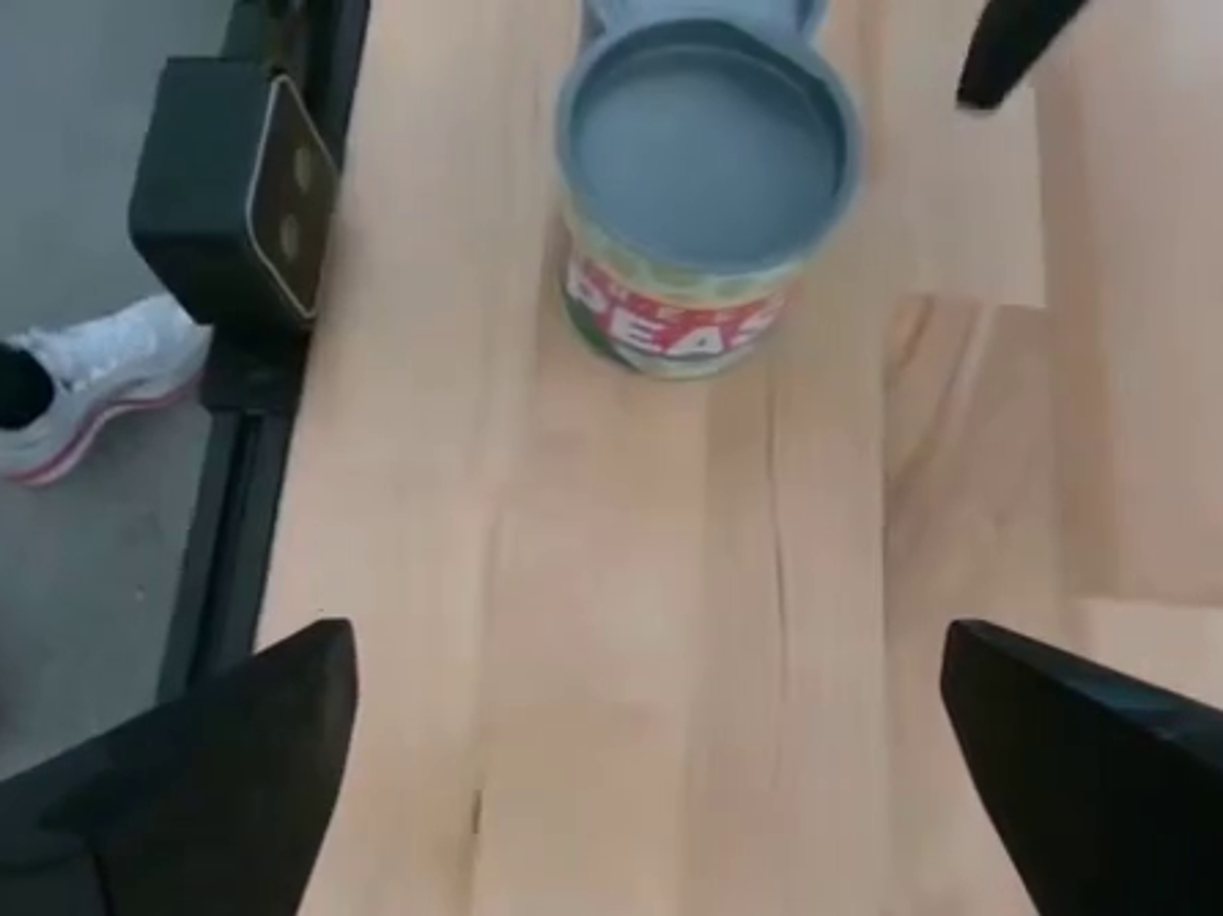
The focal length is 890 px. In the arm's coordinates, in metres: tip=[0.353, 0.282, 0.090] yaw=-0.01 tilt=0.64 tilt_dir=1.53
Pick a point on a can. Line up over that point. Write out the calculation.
Can: pixel (706, 113)
Spot straight below the gripper: (616, 701)
Gap right in the image ≈ 0.018 m
Gap up in the image ≈ 0.121 m
Image right, in the arm's axes = (cos(yaw), sin(yaw)) = (cos(-0.01), sin(-0.01)) = (1.000, -0.010)
Image up, in the arm's axes = (-sin(yaw), cos(yaw)) = (0.010, 1.000)
Move = gap right × image right + gap up × image up = 0.018 × (1.000, -0.010) + 0.121 × (0.010, 1.000) = (0.019, 0.121) m
Goal = tip + move = (0.353, 0.282) + (0.019, 0.121) = (0.372, 0.403) m
Length of the move = √(0.019² + 0.121²) = 0.122 m
Lined up before moving (within 0.02 m)? 0.122 ≥ 0.02, so no
